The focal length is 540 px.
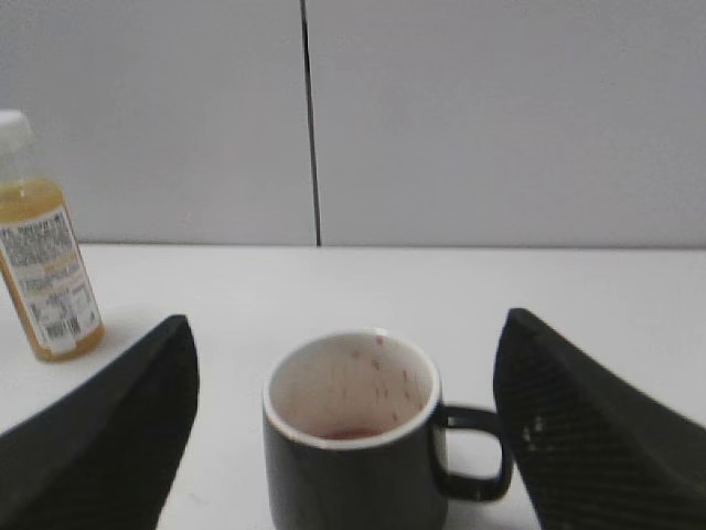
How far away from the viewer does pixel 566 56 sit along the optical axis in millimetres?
442

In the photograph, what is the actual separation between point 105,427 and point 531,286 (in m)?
0.429

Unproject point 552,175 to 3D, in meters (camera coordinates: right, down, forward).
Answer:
(0.178, -0.063, 0.491)

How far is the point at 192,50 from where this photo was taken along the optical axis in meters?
0.469

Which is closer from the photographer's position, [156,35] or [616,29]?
[616,29]

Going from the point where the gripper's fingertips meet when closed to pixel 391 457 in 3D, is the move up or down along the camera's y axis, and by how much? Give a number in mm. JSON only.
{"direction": "down", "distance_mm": 59}

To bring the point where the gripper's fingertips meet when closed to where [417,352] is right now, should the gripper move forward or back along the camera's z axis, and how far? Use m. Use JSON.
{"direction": "forward", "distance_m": 0.141}

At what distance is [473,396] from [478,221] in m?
0.214

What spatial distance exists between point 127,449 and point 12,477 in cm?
2.3

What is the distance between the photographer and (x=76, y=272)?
0.388 m

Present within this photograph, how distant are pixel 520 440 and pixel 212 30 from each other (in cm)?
44.2

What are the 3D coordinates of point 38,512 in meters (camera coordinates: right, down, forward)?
(-0.035, 0.030, 0.060)

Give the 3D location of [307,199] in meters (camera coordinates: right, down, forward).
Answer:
(-0.047, -0.045, 0.527)

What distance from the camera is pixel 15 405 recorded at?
0.359 meters

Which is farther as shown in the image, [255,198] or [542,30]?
[255,198]

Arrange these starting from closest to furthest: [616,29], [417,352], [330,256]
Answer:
1. [417,352]
2. [616,29]
3. [330,256]

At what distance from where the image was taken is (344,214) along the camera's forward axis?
0.531 m

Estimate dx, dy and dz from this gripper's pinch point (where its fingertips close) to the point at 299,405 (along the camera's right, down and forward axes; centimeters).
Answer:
(-2.6, 5.4, 14.7)

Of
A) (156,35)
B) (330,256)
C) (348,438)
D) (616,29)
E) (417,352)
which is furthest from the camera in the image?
(330,256)

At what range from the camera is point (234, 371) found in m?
0.379

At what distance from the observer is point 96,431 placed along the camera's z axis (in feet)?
0.250

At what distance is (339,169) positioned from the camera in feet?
1.669

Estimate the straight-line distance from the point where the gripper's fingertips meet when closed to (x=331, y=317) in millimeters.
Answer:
315

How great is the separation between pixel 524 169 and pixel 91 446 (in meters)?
0.467

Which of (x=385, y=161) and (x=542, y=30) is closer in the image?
(x=542, y=30)

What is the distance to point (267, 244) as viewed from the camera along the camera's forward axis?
1.824 feet

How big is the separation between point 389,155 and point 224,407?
26.5 cm
